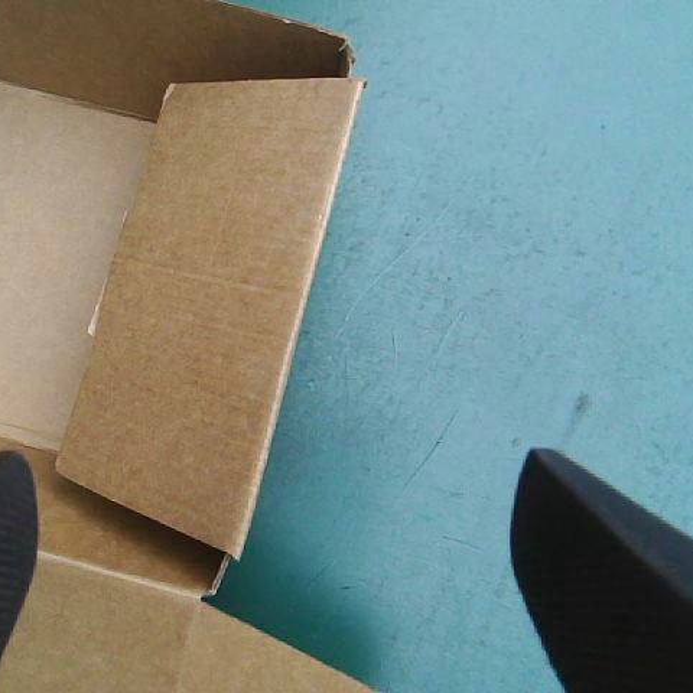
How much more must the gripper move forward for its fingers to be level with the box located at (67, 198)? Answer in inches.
about 10.4 inches
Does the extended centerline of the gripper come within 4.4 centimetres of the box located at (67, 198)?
no
